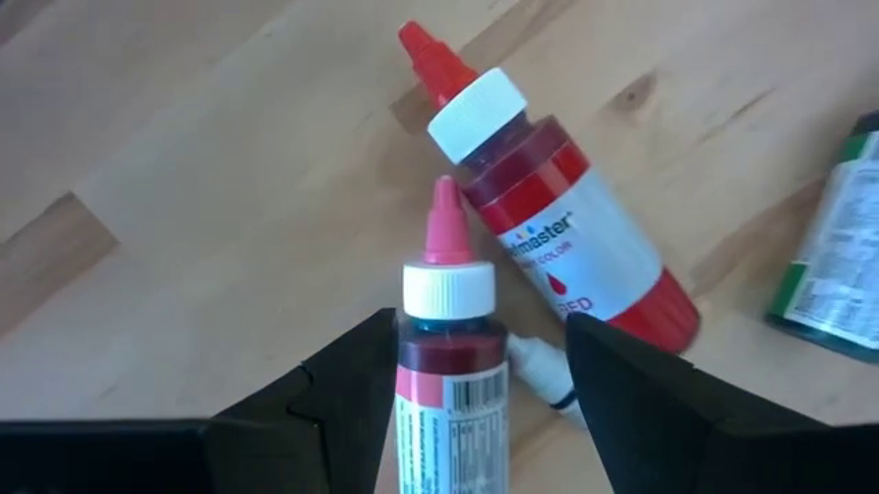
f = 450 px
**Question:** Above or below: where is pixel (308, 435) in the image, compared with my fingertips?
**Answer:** Below

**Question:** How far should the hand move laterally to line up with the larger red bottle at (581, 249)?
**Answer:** Right: 2.7cm

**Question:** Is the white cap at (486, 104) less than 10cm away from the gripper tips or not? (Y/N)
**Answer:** Y

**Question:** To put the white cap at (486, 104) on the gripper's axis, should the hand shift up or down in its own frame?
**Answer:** Up

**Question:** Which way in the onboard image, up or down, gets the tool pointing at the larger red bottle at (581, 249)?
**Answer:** Up

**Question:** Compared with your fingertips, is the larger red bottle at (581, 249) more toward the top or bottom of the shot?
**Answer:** Top

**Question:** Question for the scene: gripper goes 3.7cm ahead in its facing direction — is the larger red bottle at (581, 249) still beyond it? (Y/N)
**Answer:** N

